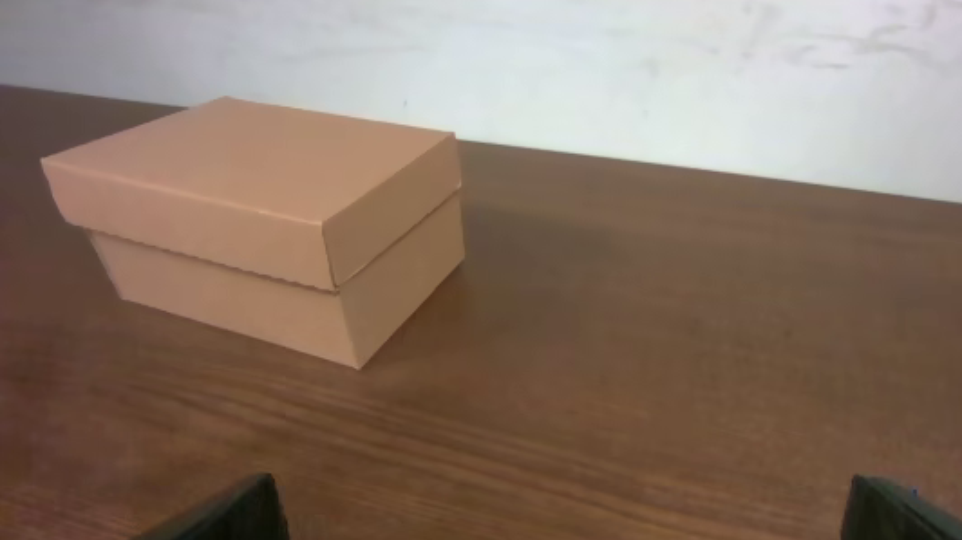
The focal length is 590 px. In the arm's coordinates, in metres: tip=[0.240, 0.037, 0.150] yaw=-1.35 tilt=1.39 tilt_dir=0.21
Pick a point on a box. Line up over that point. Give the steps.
Box: pixel (268, 215)
Where the gripper would land: below the image
Error right in the image ≈ -0.151 m
Error up in the image ≈ 0.205 m
Image right, in the arm's axes = (cos(yaw), sin(yaw)) = (cos(-1.35), sin(-1.35)) = (0.219, -0.976)
Image up, in the arm's axes = (-sin(yaw), cos(yaw)) = (0.976, 0.219)
Move = error right × image right + error up × image up = -0.151 × (0.219, -0.976) + 0.205 × (0.976, 0.219) = (0.167, 0.192) m
Target = tip + move = (0.240, 0.037) + (0.167, 0.192) = (0.407, 0.229) m
Length of the move = √(0.167² + 0.192²) = 0.254 m
Lined up to begin with (within 0.02 m)? 0.254 ≥ 0.02, so no
